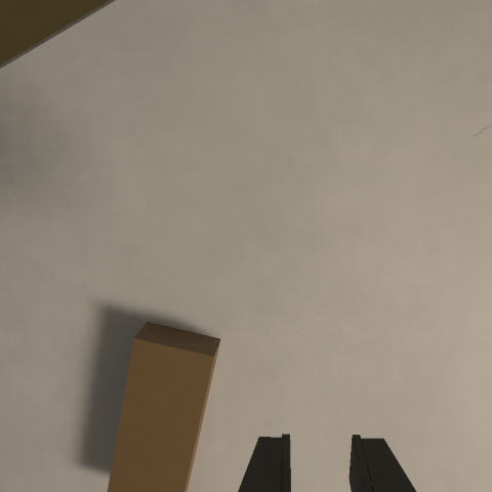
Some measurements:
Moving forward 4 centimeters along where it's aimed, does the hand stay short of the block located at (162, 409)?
Yes
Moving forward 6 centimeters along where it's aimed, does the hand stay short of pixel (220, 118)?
Yes
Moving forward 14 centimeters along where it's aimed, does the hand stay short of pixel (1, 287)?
No
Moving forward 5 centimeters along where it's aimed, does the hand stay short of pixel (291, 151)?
Yes
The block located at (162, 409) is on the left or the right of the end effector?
From what I can see, left.
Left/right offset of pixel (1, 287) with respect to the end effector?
Looks like 136 millimeters to the left.
